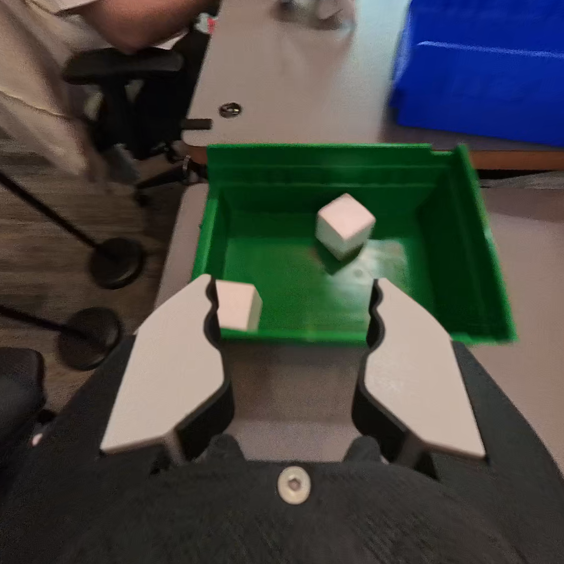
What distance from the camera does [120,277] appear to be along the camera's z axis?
1164 millimetres

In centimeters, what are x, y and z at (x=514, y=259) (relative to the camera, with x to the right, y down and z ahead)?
(29.7, -2.7, 34.0)

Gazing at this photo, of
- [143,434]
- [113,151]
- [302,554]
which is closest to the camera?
[302,554]

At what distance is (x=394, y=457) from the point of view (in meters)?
0.066

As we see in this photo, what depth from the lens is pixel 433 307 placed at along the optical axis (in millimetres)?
321

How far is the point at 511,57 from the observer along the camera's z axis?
28.7 cm

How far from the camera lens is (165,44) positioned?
0.631m

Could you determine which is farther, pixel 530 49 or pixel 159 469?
pixel 530 49

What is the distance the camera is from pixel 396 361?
7.9cm

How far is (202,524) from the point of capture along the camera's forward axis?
1.75 inches

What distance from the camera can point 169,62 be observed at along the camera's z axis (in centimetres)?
59.3

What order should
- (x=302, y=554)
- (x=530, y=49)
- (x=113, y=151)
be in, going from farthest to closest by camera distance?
(x=113, y=151) > (x=530, y=49) > (x=302, y=554)

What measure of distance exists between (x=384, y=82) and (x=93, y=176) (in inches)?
30.27

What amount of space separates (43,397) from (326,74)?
53.6 centimetres

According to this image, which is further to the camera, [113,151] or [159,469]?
[113,151]

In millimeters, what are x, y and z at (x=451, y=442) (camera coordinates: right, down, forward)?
(38, 36, 58)

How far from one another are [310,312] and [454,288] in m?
0.158

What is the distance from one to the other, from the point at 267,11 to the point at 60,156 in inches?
23.52

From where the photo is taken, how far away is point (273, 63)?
48.0 cm

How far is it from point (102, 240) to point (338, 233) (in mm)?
1308

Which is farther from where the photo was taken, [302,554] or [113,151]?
[113,151]

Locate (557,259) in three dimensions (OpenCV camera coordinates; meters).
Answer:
(0.349, -0.027, 0.334)

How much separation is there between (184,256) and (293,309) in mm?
167
